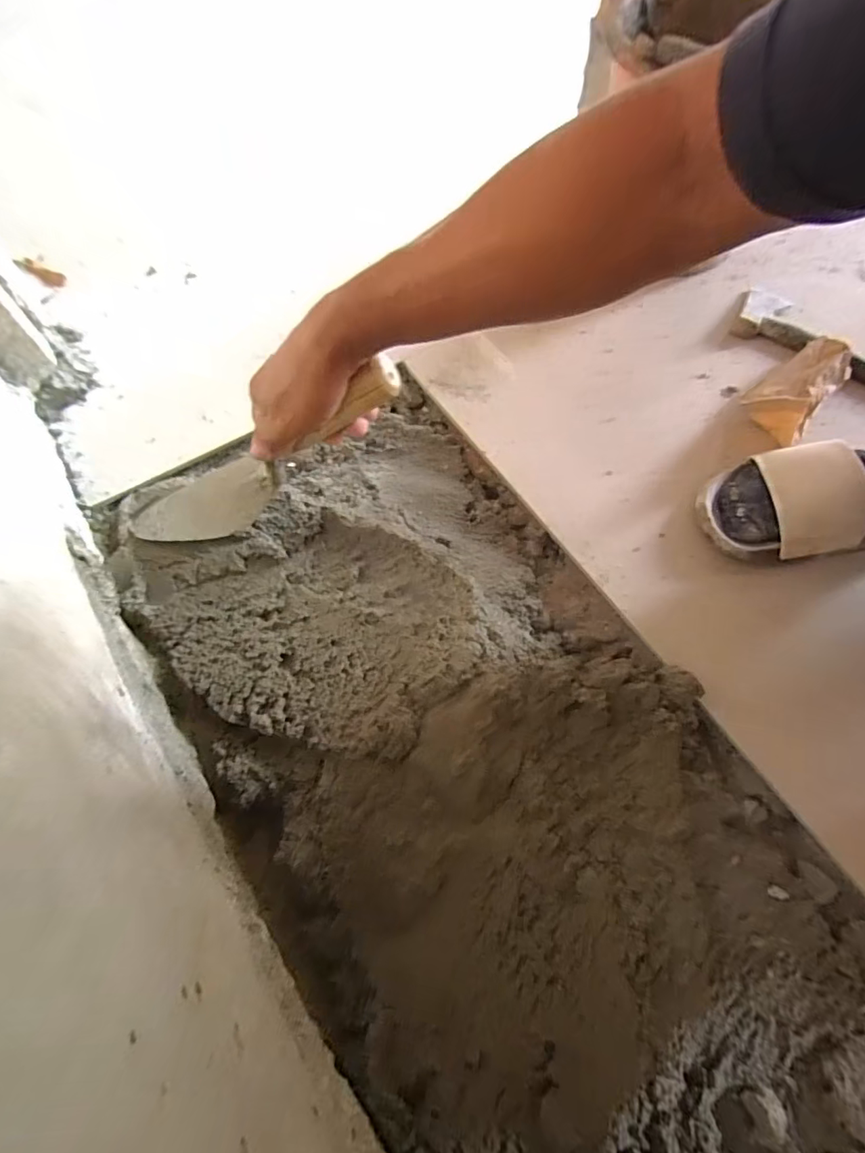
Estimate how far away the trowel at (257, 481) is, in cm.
42.4
